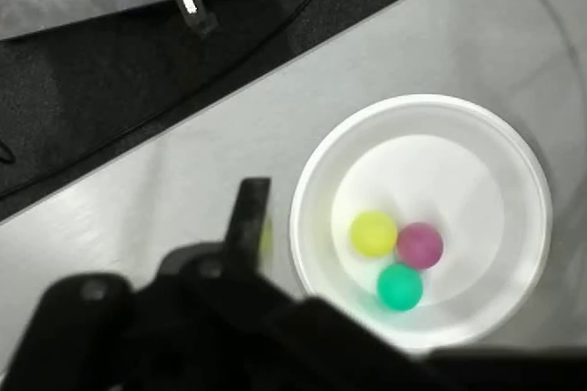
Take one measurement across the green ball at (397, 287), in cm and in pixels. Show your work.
Physical size ~ 3.7 cm
Edge pixels: (378, 277), (419, 298)
Size in the image = sqrt((419 - 378)**2 + (298 - 277)**2) = 46 px
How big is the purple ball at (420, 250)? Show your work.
Physical size ~ 3.9 cm
Edge pixels: (420, 222), (420, 269)
Size in the image = 269 - 222 = 47 px
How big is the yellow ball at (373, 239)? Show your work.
Physical size ~ 3.8 cm
Edge pixels: (373, 210), (373, 257)
Size in the image = 257 - 210 = 47 px
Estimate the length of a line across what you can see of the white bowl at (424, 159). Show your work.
Physical size ~ 22.3 cm
Edge pixels: (315, 150), (533, 285)
Size in the image = sqrt((533 - 315)**2 + (285 - 150)**2) = 256 px
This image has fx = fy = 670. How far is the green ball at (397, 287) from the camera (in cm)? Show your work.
Depth = focal length * physical size / size in the image = 670 * 3.7 / 46 = 53.9 cm
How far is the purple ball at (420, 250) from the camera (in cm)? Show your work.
Depth = focal length * physical size / size in the image = 670 * 3.9 / 47 = 55.6 cm
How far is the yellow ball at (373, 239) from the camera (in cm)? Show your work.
Depth = focal length * physical size / size in the image = 670 * 3.8 / 47 = 54.2 cm
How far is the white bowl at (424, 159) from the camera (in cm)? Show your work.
Depth = focal length * physical size / size in the image = 670 * 22.3 / 256 = 58.4 cm
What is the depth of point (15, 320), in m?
0.57
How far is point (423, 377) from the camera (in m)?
0.08
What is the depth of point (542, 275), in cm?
60.6
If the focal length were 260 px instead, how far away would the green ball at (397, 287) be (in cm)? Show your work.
Depth = focal length * physical size / size in the image = 260 * 3.7 / 46 = 20.9 cm
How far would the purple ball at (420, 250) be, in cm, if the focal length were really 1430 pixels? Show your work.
Depth = focal length * physical size / size in the image = 1430 * 3.9 / 47 = 118.7 cm
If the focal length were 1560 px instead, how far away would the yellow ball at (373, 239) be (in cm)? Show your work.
Depth = focal length * physical size / size in the image = 1560 * 3.8 / 47 = 126.1 cm
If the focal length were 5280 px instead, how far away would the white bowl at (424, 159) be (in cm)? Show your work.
Depth = focal length * physical size / size in the image = 5280 * 22.3 / 256 = 459.9 cm
